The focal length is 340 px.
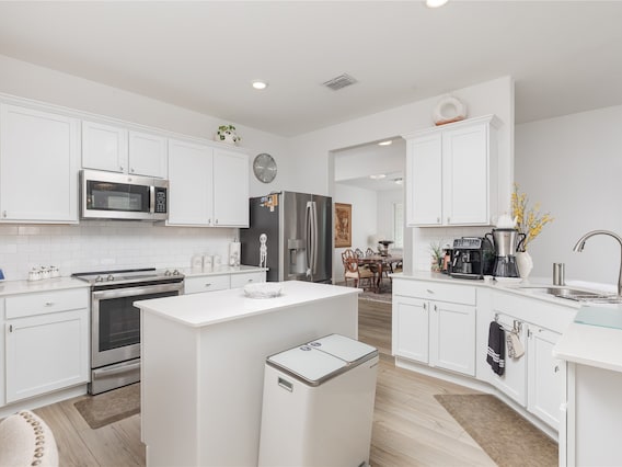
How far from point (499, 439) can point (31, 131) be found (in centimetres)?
405

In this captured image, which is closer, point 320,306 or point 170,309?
point 170,309

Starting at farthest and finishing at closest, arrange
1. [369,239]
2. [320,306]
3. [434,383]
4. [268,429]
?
[369,239]
[434,383]
[320,306]
[268,429]

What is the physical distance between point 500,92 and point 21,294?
4.39 metres

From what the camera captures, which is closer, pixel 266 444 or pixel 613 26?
pixel 266 444

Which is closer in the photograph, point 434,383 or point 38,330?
point 38,330

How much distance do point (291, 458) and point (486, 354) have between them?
200 cm

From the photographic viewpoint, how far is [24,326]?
2313mm

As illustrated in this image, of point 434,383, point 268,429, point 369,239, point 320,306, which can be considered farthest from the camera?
point 369,239

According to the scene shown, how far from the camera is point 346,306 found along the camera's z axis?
238 cm

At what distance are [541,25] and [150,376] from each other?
3.49 meters

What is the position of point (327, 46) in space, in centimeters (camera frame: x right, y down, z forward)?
(13, -149, 271)

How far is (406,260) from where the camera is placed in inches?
268

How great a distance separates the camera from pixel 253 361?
1.75 metres

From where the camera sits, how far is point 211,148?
3.87 meters

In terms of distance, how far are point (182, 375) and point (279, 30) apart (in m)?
2.38

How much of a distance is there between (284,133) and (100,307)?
3408 mm

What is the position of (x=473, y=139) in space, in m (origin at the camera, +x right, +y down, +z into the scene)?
(1.48, -0.86, 3.15)

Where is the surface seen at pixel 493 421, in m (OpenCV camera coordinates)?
(1.28, 1.32, 2.43)

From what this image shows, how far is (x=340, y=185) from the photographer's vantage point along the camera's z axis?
30.9 ft

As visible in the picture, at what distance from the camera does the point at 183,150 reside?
3603 millimetres

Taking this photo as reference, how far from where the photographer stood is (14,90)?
279 centimetres

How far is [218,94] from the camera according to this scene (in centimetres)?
358
